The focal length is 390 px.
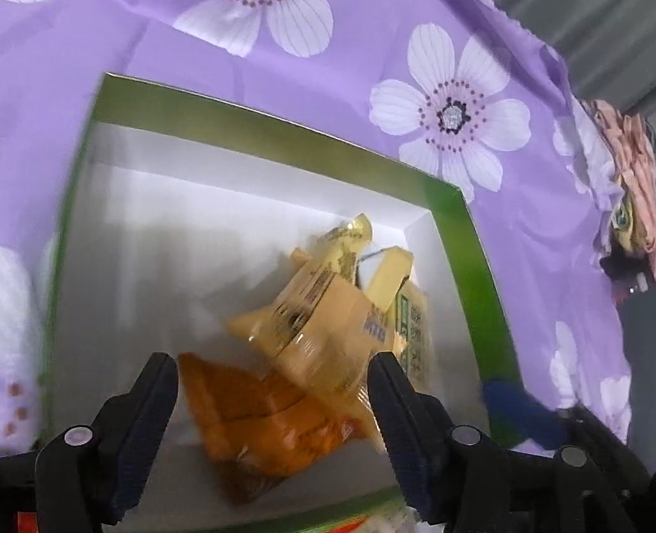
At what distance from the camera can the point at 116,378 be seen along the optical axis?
0.518 feet

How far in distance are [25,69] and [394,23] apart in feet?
1.20

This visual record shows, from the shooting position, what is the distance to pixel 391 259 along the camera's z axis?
0.729 ft

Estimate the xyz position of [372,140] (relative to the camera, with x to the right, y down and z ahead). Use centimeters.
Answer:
(4.9, -13.3, 39.9)

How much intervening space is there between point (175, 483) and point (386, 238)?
0.24 metres

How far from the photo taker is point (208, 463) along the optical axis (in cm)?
16.4

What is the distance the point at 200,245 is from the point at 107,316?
0.07m

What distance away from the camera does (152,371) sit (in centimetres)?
9.2

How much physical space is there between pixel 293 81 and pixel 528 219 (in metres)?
0.38

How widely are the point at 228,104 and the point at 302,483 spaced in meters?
0.20

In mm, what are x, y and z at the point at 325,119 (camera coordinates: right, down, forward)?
(0, -145, 369)

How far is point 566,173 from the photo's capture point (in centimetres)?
51.2

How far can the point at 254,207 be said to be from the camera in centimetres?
25.2

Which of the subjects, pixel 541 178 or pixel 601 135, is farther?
pixel 601 135

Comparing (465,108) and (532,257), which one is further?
(532,257)

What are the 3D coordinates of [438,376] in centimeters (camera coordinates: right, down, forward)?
(8.8, 8.6, 29.0)

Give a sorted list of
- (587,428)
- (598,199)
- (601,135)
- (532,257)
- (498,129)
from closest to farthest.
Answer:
(587,428) < (498,129) < (532,257) < (598,199) < (601,135)

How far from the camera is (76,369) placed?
147mm

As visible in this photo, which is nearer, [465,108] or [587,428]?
[587,428]

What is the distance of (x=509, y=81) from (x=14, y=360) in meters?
0.58

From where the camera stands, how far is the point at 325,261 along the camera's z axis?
20.7 centimetres

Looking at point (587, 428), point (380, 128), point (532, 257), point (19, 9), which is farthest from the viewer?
point (532, 257)

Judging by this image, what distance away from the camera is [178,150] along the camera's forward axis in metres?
0.20
